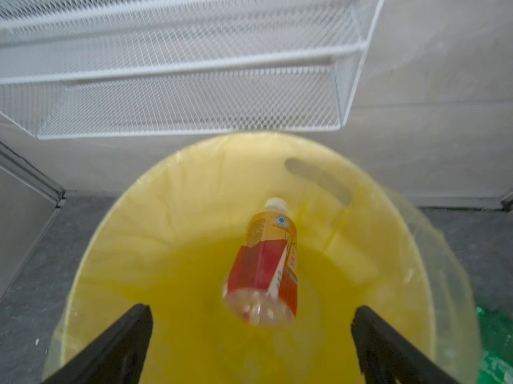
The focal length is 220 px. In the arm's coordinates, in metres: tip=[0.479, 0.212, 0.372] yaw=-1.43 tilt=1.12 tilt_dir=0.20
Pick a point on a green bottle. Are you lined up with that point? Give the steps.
Green bottle: pixel (505, 336)
Going straight down, the gripper lands at: (273, 353)
Error right in the image ≈ 0.335 m
Error up in the image ≈ 0.012 m
Image right, in the arm's axes = (cos(yaw), sin(yaw)) = (cos(-1.43), sin(-1.43)) = (0.140, -0.990)
Image up, in the arm's axes = (-sin(yaw), cos(yaw)) = (0.990, 0.140)
Move = error right × image right + error up × image up = 0.335 × (0.140, -0.990) + 0.012 × (0.990, 0.140) = (0.059, -0.330) m
Goal = tip + move = (0.479, 0.212) + (0.059, -0.330) = (0.538, -0.118) m
Distance to move = √(0.059² + (-0.330)²) = 0.335 m
Lined up (within 0.02 m)? 0.335 ≥ 0.02, so no
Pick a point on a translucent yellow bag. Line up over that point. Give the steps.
Translucent yellow bag: pixel (375, 258)
Going straight down, the gripper lands at: (273, 353)
Error right in the image ≈ 0.106 m
Error up in the image ≈ 0.057 m
Image right, in the arm's axes = (cos(yaw), sin(yaw)) = (cos(-1.43), sin(-1.43)) = (0.140, -0.990)
Image up, in the arm's axes = (-sin(yaw), cos(yaw)) = (0.990, 0.140)
Move = error right × image right + error up × image up = 0.106 × (0.140, -0.990) + 0.057 × (0.990, 0.140) = (0.071, -0.097) m
Goal = tip + move = (0.479, 0.212) + (0.071, -0.097) = (0.550, 0.115) m
Distance to move = √(0.071² + (-0.097)²) = 0.120 m
Lined up before the move (within 0.02 m)? 0.120 ≥ 0.02, so no
